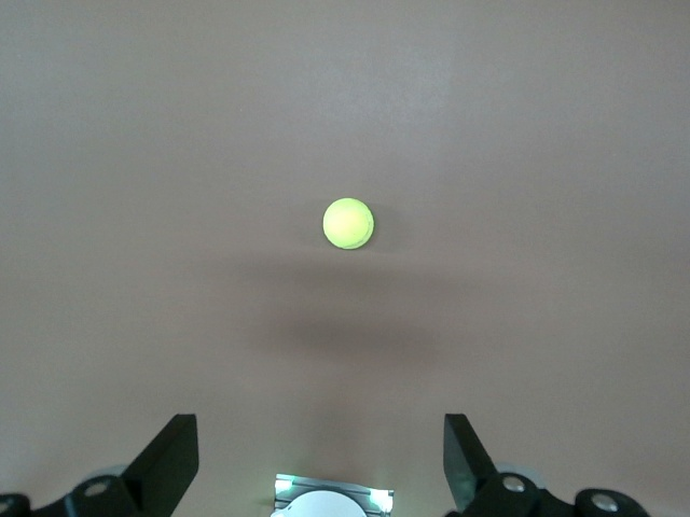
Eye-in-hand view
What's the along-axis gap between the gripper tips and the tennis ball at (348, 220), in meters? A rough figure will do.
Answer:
0.37 meters
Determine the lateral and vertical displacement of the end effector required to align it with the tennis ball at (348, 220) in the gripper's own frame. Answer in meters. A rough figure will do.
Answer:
right 0.01 meters, up 0.08 meters
